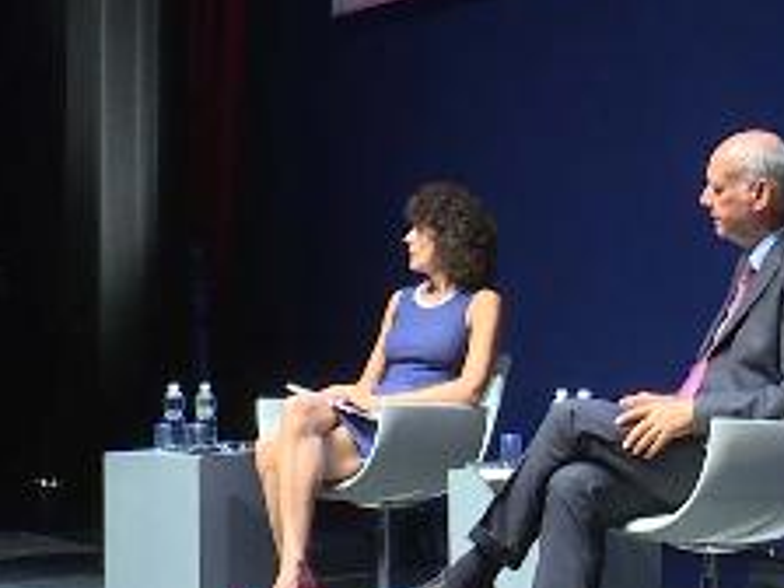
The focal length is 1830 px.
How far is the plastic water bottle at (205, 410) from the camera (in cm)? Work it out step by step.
Endpoints: (203, 380), (204, 450)
True span ≈ 18.1 cm
Apparent span = √((204 − 203)² + (450 − 380)²) = 70 px
Distance from the camera = focal length × true span ÷ apparent span = 1830 × 18.1 ÷ 70 = 473.2 cm
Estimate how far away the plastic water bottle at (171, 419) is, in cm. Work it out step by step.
Endpoints: (171, 381), (171, 450)
True span ≈ 18.2 cm
Apparent span = 450 − 381 = 69 px
Distance from the camera = focal length × true span ÷ apparent span = 1830 × 18.2 ÷ 69 = 482.7 cm
